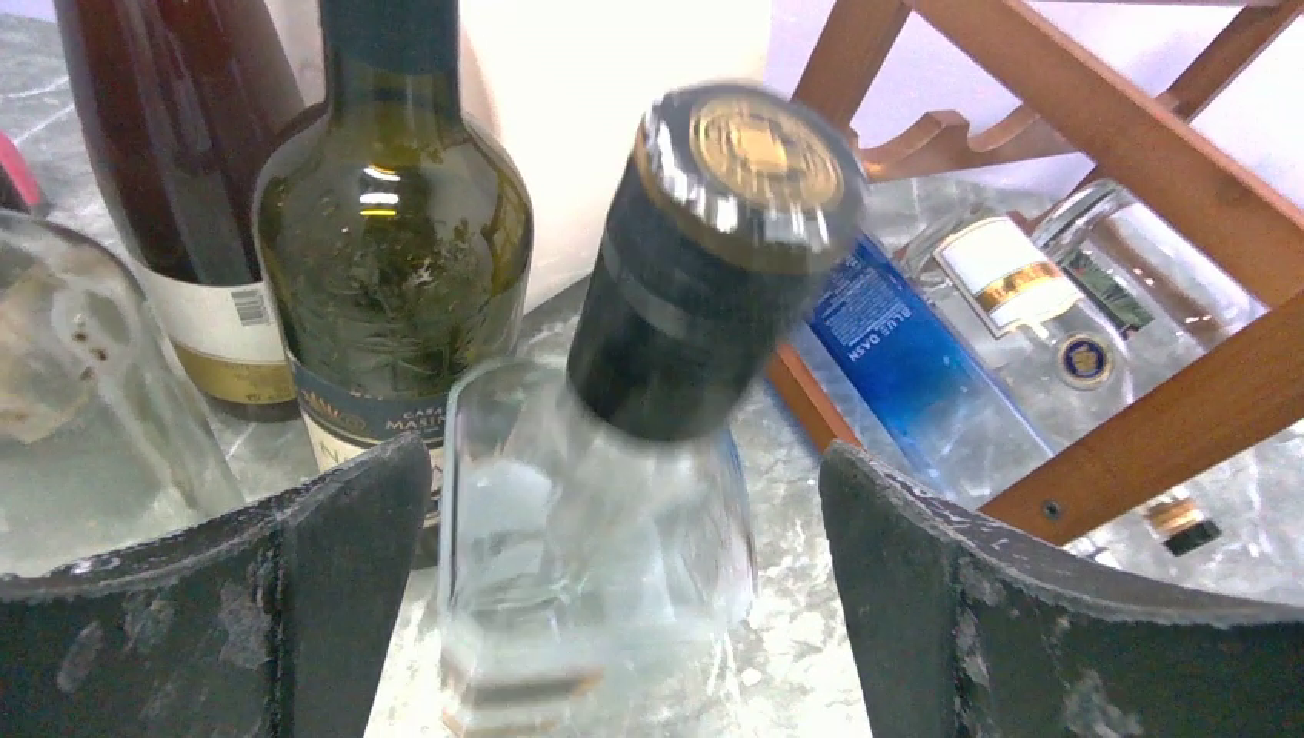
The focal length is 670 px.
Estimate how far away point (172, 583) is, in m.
0.070
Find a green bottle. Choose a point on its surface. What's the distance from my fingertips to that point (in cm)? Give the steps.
Where the fingertips would meet: at (622, 451), depth ≈ 14.9 cm
Green bottle: at (391, 200), depth ≈ 15.7 cm
Forward = object depth − fingertip depth = 15.7 − 14.9 = 0.8 cm
Right of the fingertips ≈ -5.5 cm
Down from the fingertips ≈ -5.8 cm
Straight-line distance = √(forward² + right² + down²) = √(0.8² + (-5.5)² + (-5.8)²) = 8.0 cm
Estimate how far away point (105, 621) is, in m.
0.061
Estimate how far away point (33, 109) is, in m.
0.410
